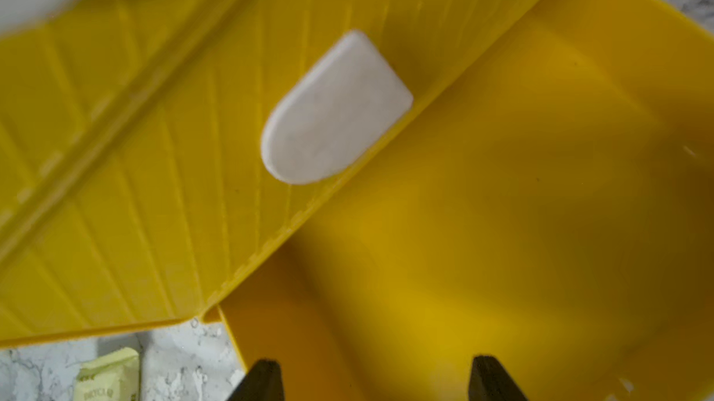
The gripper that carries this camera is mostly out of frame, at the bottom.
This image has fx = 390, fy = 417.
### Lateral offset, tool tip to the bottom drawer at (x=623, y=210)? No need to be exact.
10 cm right

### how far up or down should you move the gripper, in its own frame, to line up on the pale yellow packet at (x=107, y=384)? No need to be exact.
14 cm down

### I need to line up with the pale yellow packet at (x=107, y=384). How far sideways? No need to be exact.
17 cm left

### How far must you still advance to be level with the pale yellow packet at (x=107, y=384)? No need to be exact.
about 10 cm

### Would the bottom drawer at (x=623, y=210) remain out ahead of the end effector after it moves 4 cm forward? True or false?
true

